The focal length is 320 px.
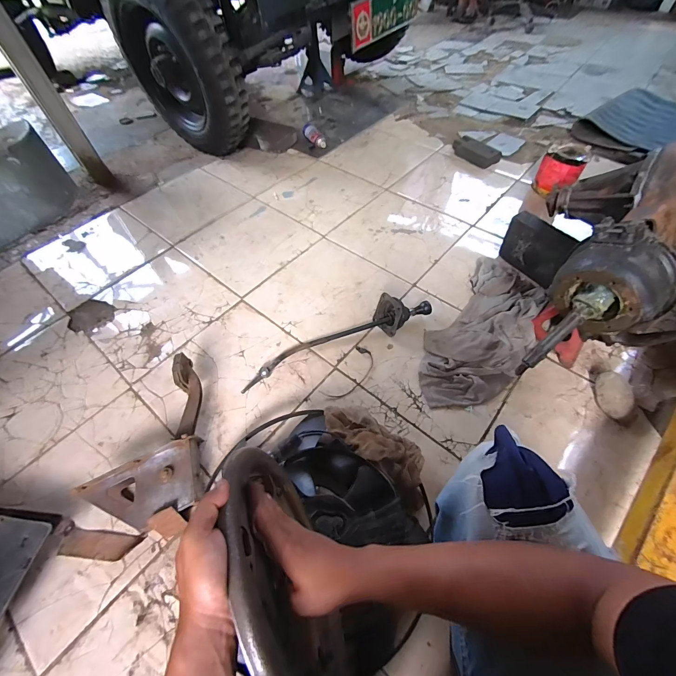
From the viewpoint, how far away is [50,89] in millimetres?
1052

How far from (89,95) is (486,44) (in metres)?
2.437

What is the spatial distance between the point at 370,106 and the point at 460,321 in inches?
54.43

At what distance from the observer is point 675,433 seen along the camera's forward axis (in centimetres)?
62.3

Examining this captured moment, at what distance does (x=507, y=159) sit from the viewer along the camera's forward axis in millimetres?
1415

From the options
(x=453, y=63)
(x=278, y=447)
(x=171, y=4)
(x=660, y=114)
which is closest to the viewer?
(x=278, y=447)

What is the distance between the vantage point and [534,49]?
1.984 m

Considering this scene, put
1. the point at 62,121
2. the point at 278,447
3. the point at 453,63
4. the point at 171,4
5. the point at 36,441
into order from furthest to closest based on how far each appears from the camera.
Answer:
the point at 453,63 → the point at 62,121 → the point at 171,4 → the point at 36,441 → the point at 278,447

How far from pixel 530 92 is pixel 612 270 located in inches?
69.95

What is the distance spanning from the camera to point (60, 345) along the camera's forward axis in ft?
3.107

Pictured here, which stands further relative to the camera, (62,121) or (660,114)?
(660,114)

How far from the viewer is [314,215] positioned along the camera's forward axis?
4.101 ft

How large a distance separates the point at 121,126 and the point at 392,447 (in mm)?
1947

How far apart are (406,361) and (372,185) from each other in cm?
82.6

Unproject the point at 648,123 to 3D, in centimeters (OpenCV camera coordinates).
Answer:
(137.9, -95.3, 143.6)

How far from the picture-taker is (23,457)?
76.3 cm

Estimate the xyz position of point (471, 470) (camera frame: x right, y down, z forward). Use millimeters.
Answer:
(157, 156, 380)

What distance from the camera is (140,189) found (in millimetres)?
1345

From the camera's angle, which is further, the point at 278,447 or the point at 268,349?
the point at 268,349

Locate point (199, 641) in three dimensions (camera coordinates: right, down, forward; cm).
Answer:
(-10.7, 23.5, 25.0)

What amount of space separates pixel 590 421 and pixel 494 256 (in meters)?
0.590

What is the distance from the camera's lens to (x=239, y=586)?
27.6 cm

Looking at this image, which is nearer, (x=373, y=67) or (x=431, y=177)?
(x=431, y=177)
